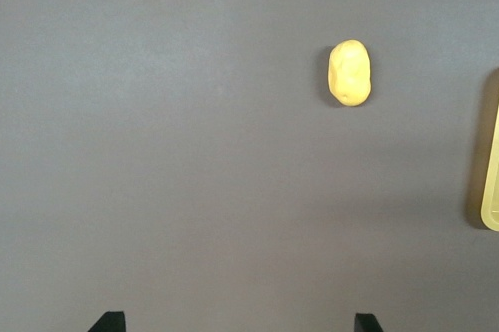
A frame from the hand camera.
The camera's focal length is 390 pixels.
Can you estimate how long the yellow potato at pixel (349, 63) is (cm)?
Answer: I make the yellow potato at pixel (349, 63) about 9.0 centimeters.
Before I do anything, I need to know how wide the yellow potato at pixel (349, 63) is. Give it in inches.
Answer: Around 2.3 inches across.
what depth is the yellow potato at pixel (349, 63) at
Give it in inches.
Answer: I'd estimate 21.3 inches.
